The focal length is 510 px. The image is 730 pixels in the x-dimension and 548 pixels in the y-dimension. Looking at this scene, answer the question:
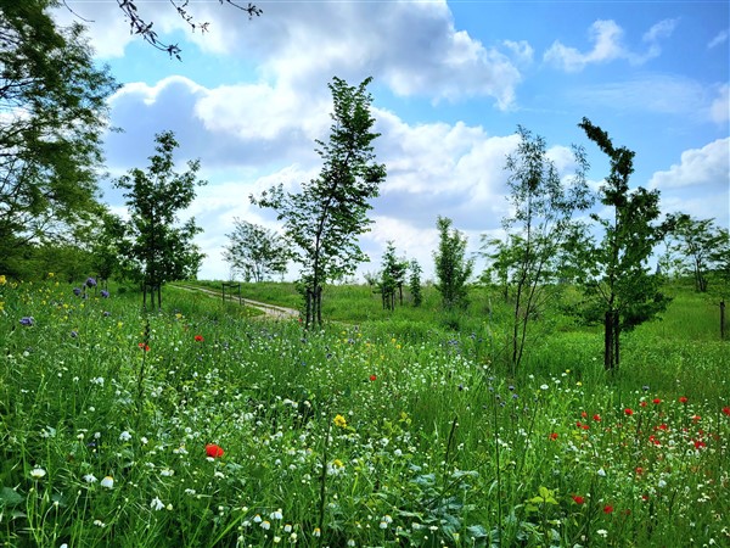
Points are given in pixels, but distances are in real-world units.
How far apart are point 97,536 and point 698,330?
976 inches

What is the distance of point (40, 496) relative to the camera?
9.10ft

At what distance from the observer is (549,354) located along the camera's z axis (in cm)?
1122

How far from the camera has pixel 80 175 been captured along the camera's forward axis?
59.6 feet

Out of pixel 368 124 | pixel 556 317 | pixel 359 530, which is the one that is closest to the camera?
pixel 359 530

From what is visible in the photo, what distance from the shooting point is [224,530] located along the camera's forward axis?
2.68 meters

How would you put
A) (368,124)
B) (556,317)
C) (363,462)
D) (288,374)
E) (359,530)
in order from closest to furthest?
(359,530) → (363,462) → (288,374) → (556,317) → (368,124)

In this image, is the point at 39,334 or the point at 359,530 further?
the point at 39,334

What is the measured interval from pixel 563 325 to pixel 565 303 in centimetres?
996

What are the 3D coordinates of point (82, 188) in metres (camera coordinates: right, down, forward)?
(-10.13, -3.07, 18.19)

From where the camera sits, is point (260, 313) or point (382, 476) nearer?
point (382, 476)

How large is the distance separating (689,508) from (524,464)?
1.14 m

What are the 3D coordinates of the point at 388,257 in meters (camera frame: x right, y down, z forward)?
(1.15, -0.80, 24.61)

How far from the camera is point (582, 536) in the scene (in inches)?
131

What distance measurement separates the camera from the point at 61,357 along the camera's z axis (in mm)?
4547

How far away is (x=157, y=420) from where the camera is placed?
12.2ft

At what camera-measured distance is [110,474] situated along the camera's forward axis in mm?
3014

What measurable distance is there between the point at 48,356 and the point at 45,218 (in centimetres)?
1589

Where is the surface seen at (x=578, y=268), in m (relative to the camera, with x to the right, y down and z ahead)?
(4.71, -0.12, 11.22)

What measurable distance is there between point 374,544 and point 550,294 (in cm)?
892

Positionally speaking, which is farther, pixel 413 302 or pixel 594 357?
pixel 413 302

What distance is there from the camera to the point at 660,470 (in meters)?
4.30

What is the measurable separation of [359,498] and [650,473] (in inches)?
113
